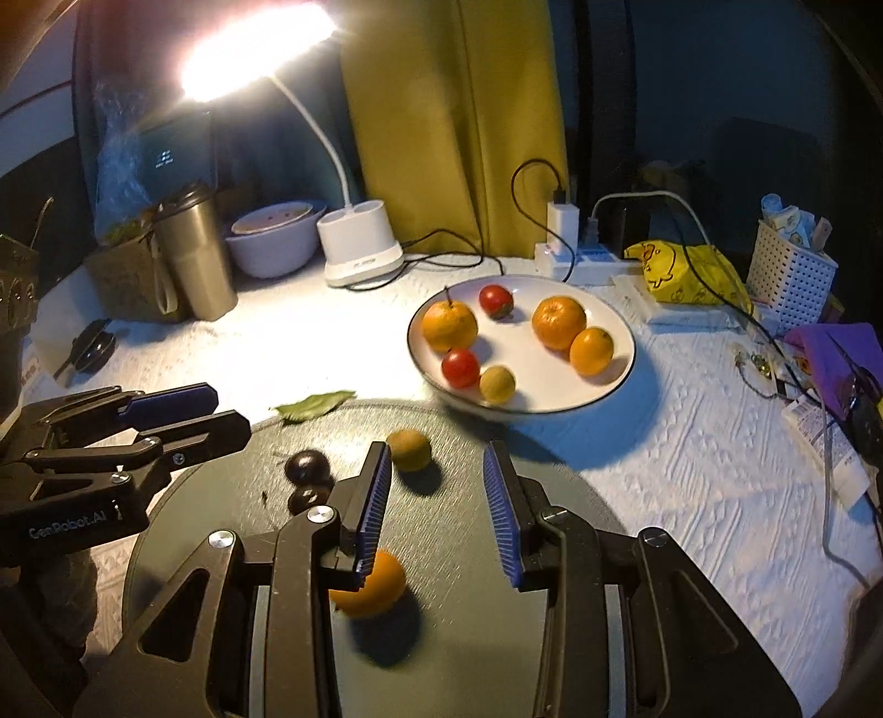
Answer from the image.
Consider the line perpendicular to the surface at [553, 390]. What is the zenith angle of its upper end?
0°.
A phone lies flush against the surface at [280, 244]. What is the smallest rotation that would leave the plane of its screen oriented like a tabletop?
65°.
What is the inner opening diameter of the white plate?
6.7 inches.
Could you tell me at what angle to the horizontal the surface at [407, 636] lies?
1°.
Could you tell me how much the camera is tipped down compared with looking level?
39°.
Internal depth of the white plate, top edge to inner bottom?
1.0 inches.
